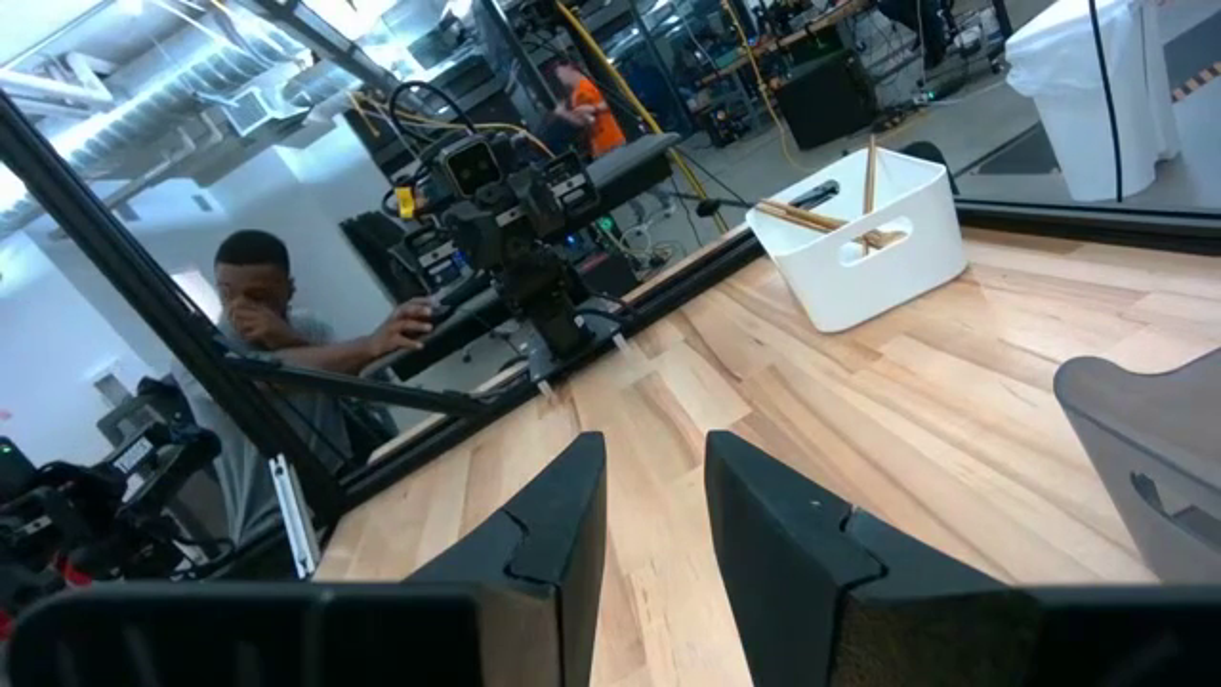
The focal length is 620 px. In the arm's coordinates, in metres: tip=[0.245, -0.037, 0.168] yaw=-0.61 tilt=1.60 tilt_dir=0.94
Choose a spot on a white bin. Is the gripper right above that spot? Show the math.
White bin: at (869, 258)
Spot straight below the gripper: below the picture
Error right in the picture ≈ 0.145 m
Error up in the picture ≈ 0.363 m
Picture right, in the arm's axes = (cos(yaw), sin(yaw)) = (cos(-0.61), sin(-0.61)) = (0.820, -0.573)
Picture up, in the arm's axes = (-sin(yaw), cos(yaw)) = (0.573, 0.820)
Move = error right * picture right + error up * picture up = 0.145 * (0.820, -0.573) + 0.363 * (0.573, 0.820) = (0.327, 0.215) m
New position = tip + move = (0.245, -0.037) + (0.327, 0.215) = (0.572, 0.178) m
Distance to move = sqrt(0.327^2 + 0.215^2) = 0.391 m
Lined up (within 0.02 m)? 0.391 >= 0.02, so no
